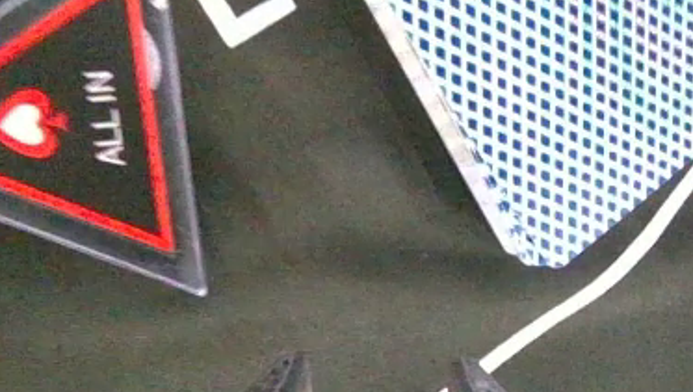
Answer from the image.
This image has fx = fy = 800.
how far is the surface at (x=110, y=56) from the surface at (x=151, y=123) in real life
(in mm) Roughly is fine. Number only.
14
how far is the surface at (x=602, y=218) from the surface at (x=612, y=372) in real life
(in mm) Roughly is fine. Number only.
51
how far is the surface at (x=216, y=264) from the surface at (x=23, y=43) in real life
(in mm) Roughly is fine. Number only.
55
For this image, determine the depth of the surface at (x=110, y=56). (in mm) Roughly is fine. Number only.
150
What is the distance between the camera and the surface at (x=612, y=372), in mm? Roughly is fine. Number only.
202
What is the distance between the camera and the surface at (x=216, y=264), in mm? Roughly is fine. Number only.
168
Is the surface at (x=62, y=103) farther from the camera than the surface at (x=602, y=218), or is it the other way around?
surface at (x=602, y=218)
